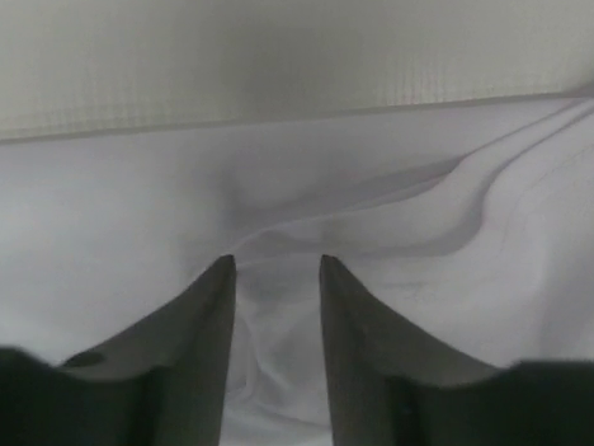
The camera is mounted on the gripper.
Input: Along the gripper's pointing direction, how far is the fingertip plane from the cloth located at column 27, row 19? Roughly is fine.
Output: 0.07 metres.
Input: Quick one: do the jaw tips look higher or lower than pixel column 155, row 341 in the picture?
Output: Higher.
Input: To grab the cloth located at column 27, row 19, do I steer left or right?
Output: Left.
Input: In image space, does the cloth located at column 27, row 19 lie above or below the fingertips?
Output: Above.
